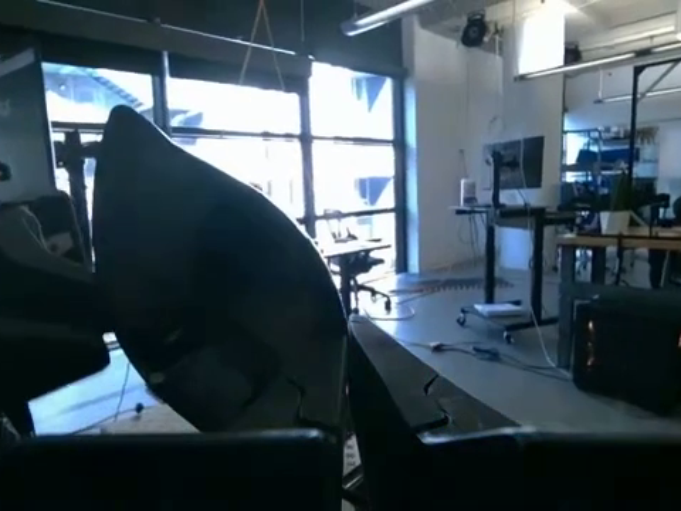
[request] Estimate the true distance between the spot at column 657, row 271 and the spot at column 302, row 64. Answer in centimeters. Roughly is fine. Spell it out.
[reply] three hundred eighteen centimetres
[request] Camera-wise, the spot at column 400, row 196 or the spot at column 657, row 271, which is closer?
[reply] the spot at column 657, row 271
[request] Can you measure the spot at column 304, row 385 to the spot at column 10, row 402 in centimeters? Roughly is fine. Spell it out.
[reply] twelve centimetres
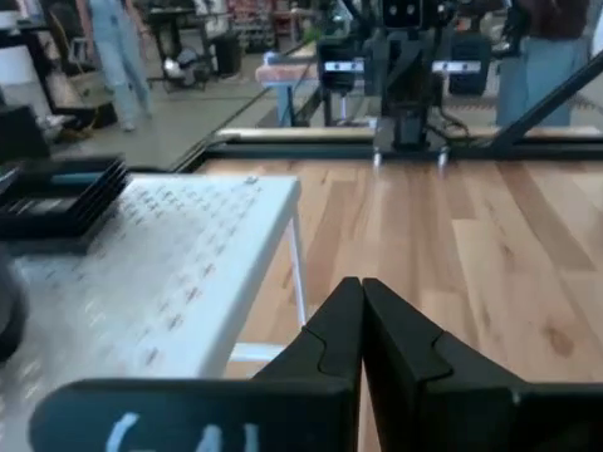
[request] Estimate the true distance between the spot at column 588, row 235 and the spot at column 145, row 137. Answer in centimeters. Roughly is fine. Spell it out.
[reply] three hundred ninety-eight centimetres
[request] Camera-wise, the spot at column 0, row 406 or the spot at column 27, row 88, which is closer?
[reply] the spot at column 0, row 406
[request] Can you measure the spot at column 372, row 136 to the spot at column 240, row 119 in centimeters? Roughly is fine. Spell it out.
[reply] three hundred forty-seven centimetres
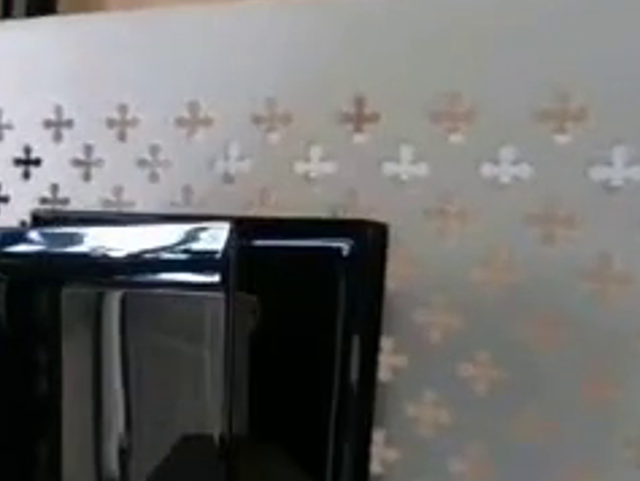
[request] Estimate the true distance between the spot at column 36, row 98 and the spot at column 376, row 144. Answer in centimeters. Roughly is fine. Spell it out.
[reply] seven centimetres
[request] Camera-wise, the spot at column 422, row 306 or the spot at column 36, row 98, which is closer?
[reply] the spot at column 422, row 306
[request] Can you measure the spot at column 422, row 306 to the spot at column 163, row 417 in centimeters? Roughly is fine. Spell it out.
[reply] five centimetres
